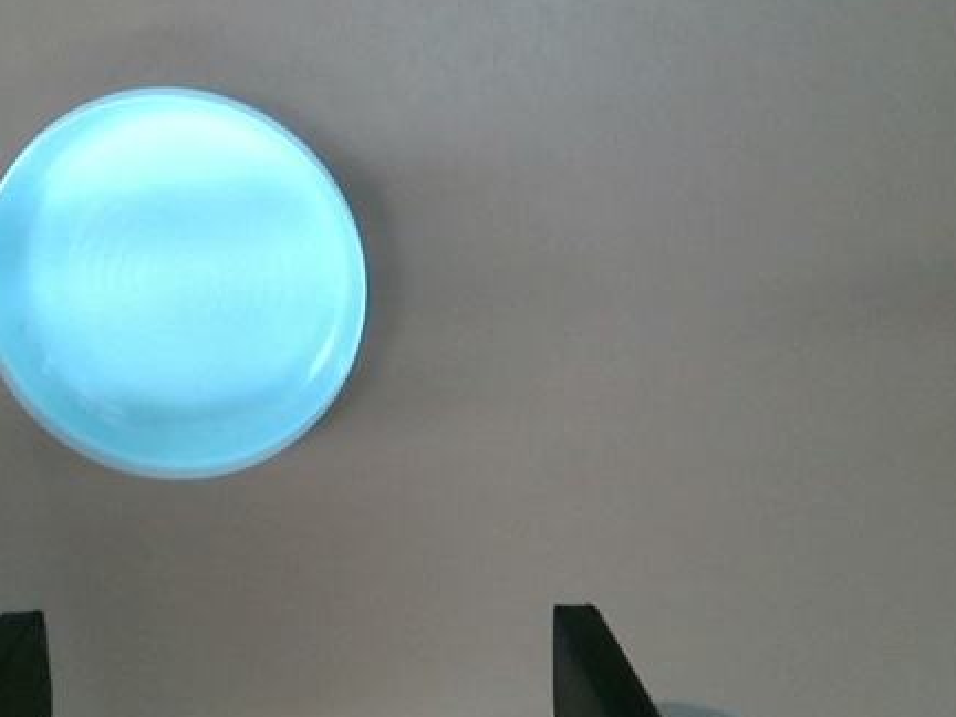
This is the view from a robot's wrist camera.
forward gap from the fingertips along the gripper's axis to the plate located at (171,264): 0.260 metres
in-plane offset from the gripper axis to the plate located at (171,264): 0.077 metres left / 0.053 metres up
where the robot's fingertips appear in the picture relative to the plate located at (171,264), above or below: below
